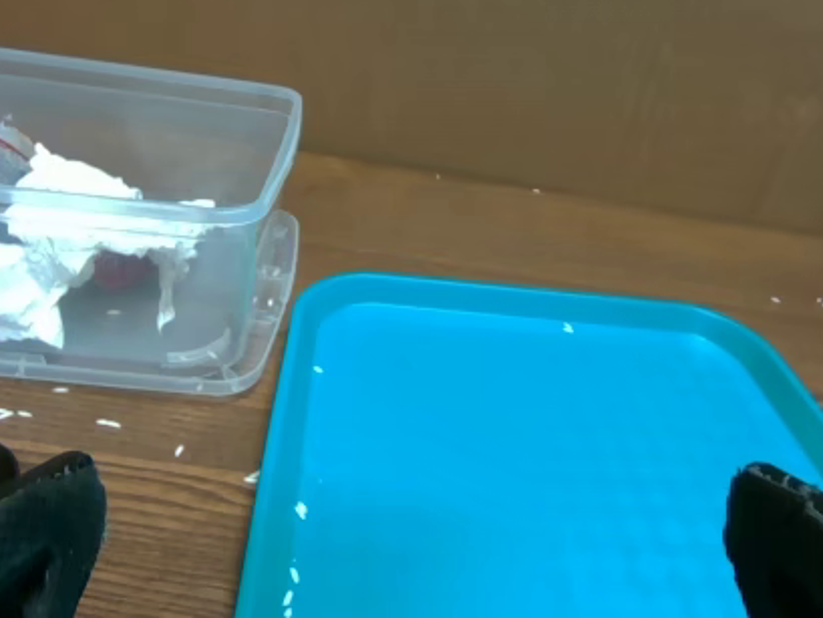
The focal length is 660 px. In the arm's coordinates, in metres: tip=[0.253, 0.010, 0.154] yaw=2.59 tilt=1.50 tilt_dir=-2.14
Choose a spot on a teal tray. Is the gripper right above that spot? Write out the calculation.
Teal tray: pixel (522, 427)
Spot straight below the gripper: below the image
Offset right in the image ~ 0.082 m
Offset up in the image ~ 0.183 m
Image right, in the arm's axes = (cos(yaw), sin(yaw)) = (cos(2.59), sin(2.59)) = (-0.852, 0.524)
Image up, in the arm's axes = (-sin(yaw), cos(yaw)) = (-0.524, -0.852)
Move = offset right * image right + offset up * image up = 0.082 * (-0.852, 0.524) + 0.183 * (-0.524, -0.852) = (-0.166, -0.113) m
New position = tip + move = (0.253, 0.010) + (-0.166, -0.113) = (0.087, -0.103) m
Distance to move = sqrt((-0.166)**2 + (-0.113)**2) = 0.201 m
Lined up (within 0.02 m)? 0.201 >= 0.02, so no
